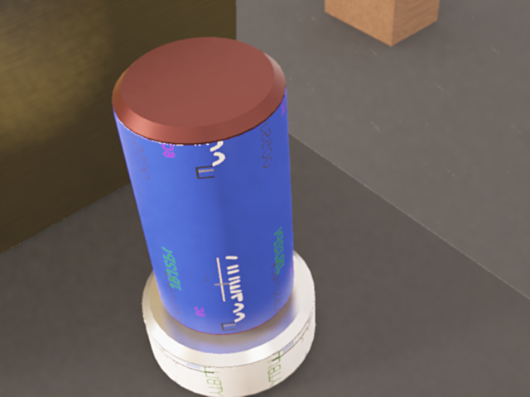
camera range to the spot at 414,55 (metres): 2.19
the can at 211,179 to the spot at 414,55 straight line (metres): 2.02
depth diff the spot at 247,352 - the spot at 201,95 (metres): 0.06
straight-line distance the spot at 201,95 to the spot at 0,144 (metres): 0.16
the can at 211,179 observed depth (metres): 0.27
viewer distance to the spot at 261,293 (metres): 0.32
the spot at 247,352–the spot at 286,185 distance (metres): 0.08
